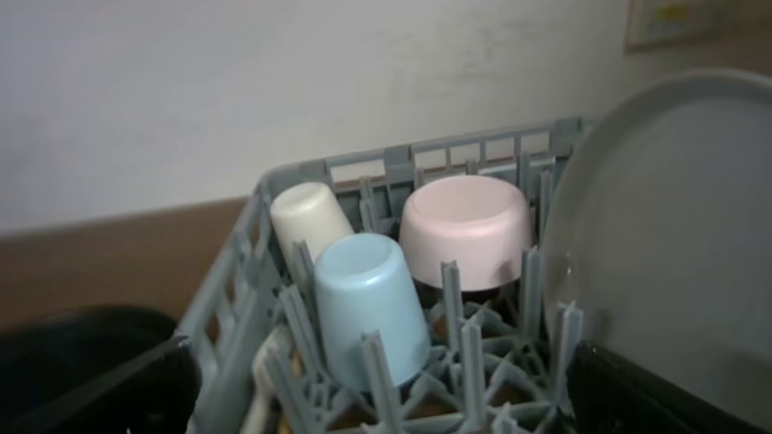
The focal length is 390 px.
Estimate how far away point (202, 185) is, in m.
0.638
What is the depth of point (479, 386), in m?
0.224
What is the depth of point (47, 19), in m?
0.519
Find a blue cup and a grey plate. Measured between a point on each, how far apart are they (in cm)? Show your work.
Blue cup: at (368, 306), depth ≈ 22.9 cm
Grey plate: at (664, 242), depth ≈ 21.2 cm
Offset across the image ≈ 16.7 cm
Depth offset = 22.9 - 21.2 = 1.7 cm
Distance = √(offset across the image² + depth offset²) = √(16.7² + 1.7²) = 16.8 cm
